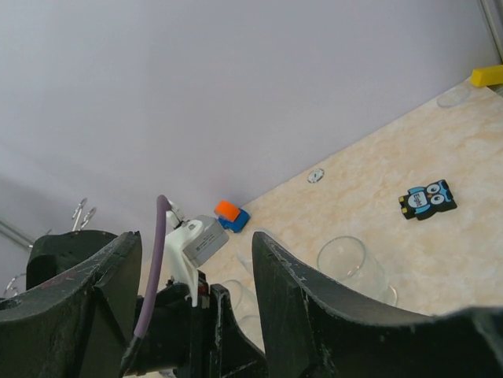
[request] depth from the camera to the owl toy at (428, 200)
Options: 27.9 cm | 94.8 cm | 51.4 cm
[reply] 51.4 cm
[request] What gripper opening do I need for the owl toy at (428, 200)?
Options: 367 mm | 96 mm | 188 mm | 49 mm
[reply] 49 mm
